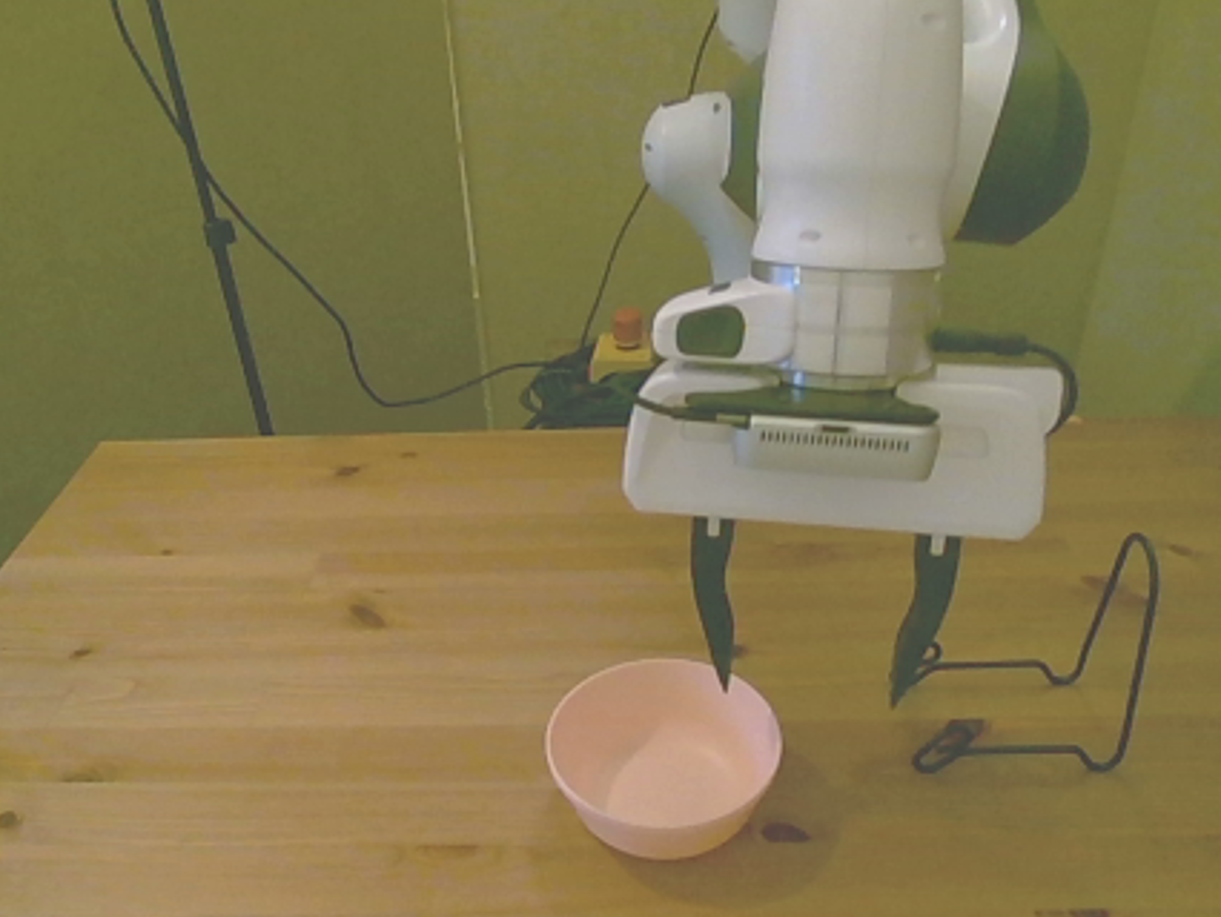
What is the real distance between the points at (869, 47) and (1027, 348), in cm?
15.2
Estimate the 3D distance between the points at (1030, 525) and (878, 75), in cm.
21.3
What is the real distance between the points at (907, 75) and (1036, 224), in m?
0.145
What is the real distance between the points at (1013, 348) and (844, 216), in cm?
10.5
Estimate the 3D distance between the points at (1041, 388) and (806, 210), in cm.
13.9
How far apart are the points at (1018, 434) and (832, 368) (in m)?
0.093
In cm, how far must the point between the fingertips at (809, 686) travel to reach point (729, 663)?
4.5
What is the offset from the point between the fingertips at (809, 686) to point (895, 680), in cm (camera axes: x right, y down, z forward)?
3.9, -0.6, -2.3
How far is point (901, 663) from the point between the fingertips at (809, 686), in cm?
5.1
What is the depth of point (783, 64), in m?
0.474
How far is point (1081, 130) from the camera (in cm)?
54.6
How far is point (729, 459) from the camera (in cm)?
54.3
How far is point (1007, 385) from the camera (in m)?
0.508
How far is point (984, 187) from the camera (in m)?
0.548
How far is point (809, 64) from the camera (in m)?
0.463
